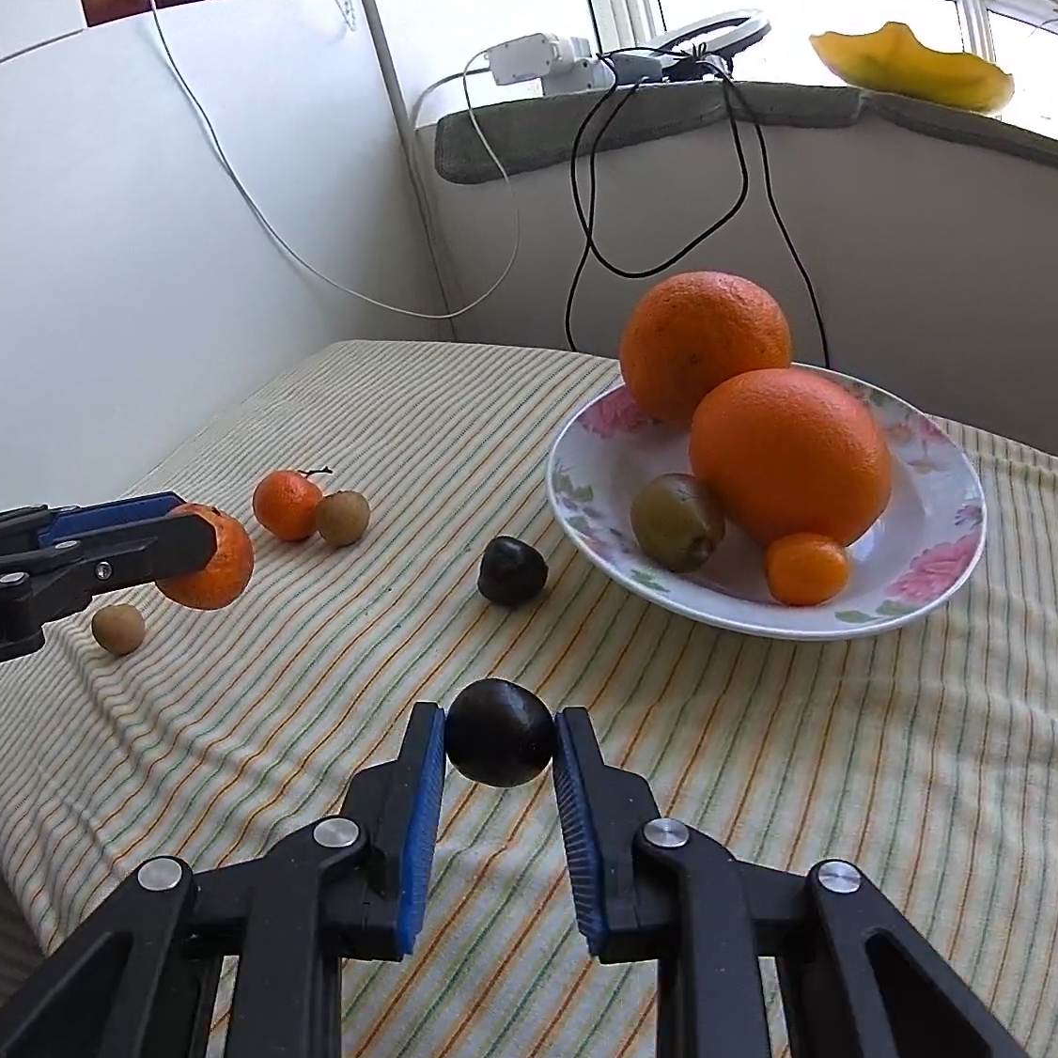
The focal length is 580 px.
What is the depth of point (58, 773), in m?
0.195
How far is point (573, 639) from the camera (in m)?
0.202
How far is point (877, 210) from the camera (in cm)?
30.6
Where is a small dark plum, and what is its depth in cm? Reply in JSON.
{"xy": [499, 745], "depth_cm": 11.1}
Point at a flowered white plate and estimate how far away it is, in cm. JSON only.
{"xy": [950, 510], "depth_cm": 16.6}
